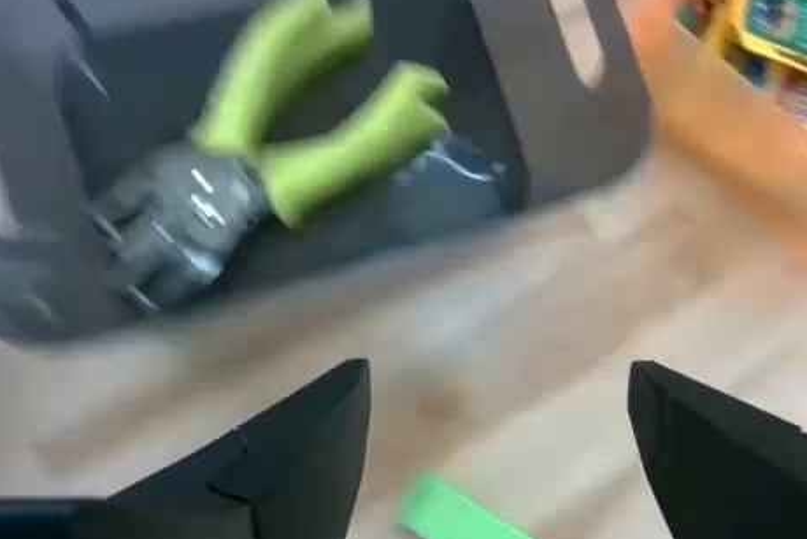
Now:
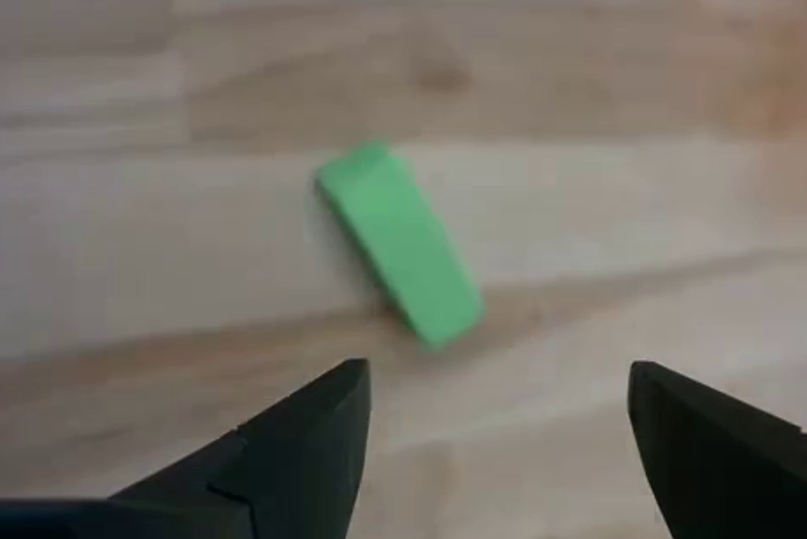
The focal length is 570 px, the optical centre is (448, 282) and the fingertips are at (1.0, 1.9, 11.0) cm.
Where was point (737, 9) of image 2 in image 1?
[629, 227]
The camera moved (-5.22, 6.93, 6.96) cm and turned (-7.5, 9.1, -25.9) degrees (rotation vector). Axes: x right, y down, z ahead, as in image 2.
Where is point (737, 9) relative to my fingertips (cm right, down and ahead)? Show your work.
Same point in image 1: (629, 227)
Lens distortion: small
Without the rotation = (629, 227) rotated by (7.5, -9.1, 25.9) degrees = (560, 220)
Parallax in y = 220 - 9 = 211 px
Pixels from centre = 220 - 282 = -62 px
Depth = (focal length * move down - pixels from centre * move ahead) / parallax = (570 * 6.93 - (-62) * 6.96) / 211 = (3950.1 - (-431.52)) / 211 = 4381.62 / 211 = 20.8 cm
Right of the camera ~ 10.7 cm
Down from the camera ~ -10.1 cm
From the fingertips = (right, down, depth) - fingertips = (10.7, -10.1, 20.8) - (1.0, 1.9, 11.0) = (9.7, -12.0, 9.8) cm
Would closing now pinch that exact spot? no
